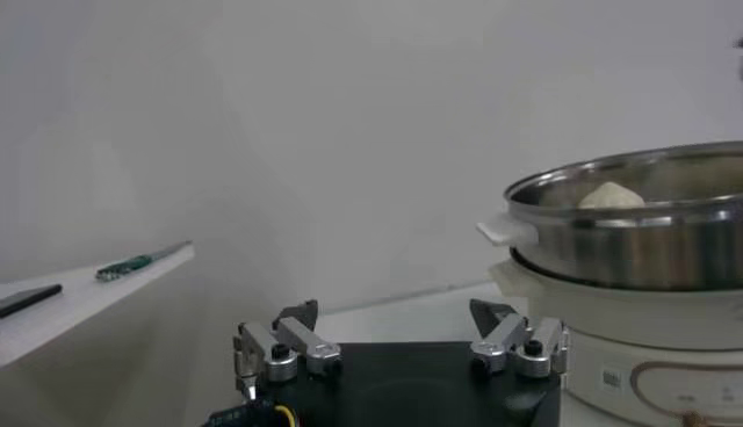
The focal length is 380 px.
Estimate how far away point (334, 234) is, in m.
0.725
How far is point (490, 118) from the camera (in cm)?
69.2
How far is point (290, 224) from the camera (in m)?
0.715
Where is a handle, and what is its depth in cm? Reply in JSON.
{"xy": [504, 230], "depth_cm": 40.4}
